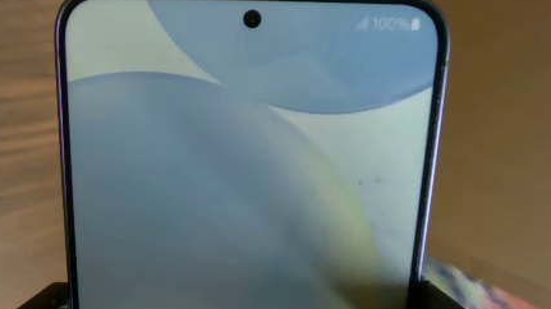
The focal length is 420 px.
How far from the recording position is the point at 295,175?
0.083m

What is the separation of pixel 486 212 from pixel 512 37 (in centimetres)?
31.7

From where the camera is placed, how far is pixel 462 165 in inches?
32.52

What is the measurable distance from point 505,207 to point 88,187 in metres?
0.860

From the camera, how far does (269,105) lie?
0.263 feet

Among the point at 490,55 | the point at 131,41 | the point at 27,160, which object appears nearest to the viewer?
the point at 131,41

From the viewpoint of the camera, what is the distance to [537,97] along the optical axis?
729 mm

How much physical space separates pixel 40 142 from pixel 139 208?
196mm

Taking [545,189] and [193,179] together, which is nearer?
[193,179]

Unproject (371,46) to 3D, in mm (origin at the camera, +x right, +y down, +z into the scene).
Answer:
(17, -20, 80)

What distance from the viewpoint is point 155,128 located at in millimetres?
78

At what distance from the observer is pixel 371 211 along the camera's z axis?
0.085m

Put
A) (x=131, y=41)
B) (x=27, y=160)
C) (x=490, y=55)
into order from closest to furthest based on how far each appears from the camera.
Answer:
(x=131, y=41) → (x=27, y=160) → (x=490, y=55)

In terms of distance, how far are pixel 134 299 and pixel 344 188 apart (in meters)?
0.049

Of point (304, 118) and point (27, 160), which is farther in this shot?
point (27, 160)

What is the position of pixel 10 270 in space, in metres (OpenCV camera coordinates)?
(-0.172, 0.076, 0.251)

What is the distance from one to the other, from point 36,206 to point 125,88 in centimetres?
22.0

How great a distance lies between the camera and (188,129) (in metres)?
0.079

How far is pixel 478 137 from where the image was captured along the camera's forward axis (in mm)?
796

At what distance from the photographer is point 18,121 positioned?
0.222 metres

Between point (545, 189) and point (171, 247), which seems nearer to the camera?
point (171, 247)

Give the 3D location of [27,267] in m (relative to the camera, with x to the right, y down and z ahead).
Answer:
(-0.167, 0.076, 0.260)

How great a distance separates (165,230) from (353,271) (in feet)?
0.129
